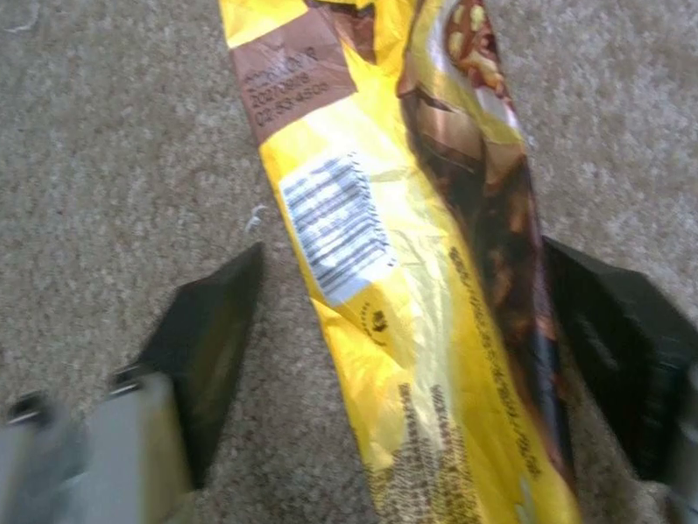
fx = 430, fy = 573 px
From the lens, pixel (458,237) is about 10.6 centimeters away.
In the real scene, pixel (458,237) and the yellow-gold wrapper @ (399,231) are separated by 1.6 centimeters, point to point.
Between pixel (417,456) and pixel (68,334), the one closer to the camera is pixel (417,456).
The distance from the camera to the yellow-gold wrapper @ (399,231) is 11.3 centimeters.
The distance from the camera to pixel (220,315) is 10.3 centimeters.
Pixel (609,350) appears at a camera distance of 9.8 centimeters.
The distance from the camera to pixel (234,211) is 14.1 centimeters.
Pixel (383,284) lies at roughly 11.3 centimeters from the camera.
